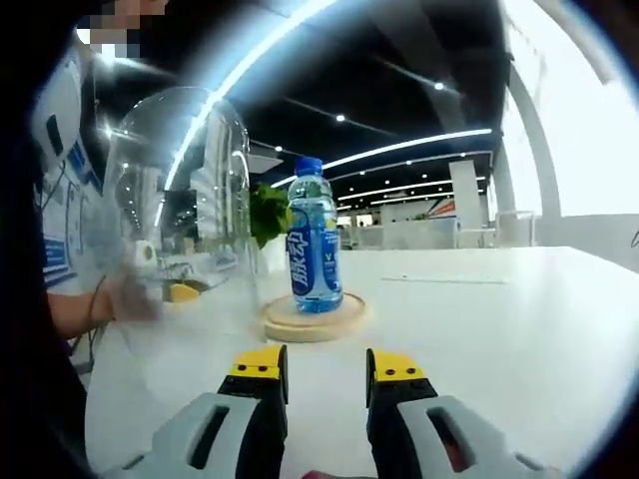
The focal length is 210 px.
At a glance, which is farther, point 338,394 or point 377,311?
point 377,311

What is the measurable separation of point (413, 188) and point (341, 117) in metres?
2.689

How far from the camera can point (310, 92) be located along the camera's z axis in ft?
7.728

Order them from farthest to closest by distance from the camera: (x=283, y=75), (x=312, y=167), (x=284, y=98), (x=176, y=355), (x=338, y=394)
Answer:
(x=284, y=98), (x=283, y=75), (x=312, y=167), (x=176, y=355), (x=338, y=394)

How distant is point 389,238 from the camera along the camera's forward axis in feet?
4.085

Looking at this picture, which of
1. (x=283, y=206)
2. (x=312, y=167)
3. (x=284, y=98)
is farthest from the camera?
(x=284, y=98)

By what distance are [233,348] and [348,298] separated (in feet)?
0.586

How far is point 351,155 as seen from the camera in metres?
4.206

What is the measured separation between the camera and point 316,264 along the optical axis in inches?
10.24

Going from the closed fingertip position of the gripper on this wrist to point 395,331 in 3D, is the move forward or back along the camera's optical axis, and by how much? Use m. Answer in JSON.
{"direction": "forward", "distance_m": 0.095}

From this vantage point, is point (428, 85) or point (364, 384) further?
point (428, 85)

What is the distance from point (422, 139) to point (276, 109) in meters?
2.746

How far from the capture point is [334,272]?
0.883 ft

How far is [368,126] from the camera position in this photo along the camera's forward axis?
10.582 ft

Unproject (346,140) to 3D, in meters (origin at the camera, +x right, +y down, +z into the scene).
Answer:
(0.375, -1.998, 3.664)

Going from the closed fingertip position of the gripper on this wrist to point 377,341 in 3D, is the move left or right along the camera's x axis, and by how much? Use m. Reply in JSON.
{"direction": "right", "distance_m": 0.043}

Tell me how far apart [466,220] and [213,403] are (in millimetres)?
5200

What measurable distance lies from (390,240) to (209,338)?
45.27 inches

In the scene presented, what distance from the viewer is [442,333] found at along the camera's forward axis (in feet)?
0.636

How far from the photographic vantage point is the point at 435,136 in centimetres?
328.0

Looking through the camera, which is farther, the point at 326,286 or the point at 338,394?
the point at 326,286

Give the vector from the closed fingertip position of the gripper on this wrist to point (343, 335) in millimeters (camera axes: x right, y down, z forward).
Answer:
(8, 51, 102)

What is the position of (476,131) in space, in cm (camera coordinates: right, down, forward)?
(287.0, -218.4, 284.6)

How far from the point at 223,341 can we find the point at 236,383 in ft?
0.633

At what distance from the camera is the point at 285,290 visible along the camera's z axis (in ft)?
1.478

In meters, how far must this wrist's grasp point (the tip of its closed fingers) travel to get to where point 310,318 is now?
0.128

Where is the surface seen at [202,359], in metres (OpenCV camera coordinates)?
(-0.134, 0.124, 0.172)
